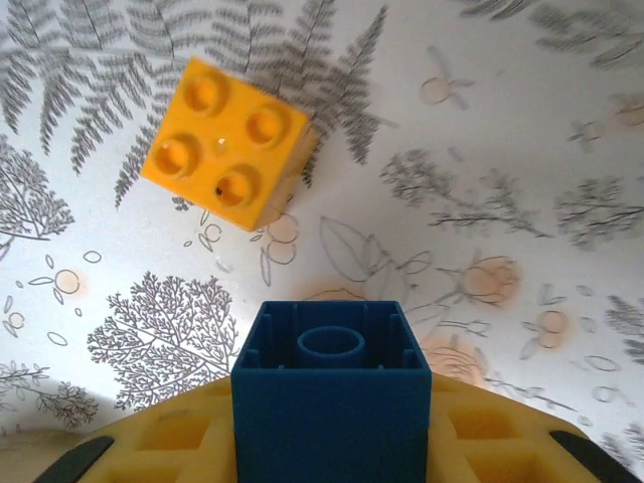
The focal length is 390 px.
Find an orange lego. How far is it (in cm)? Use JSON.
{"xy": [231, 150], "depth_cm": 9.3}
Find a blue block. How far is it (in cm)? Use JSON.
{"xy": [332, 377], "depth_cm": 7.3}
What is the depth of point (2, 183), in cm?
13.8
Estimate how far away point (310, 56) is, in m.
0.127
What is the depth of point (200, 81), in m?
0.091
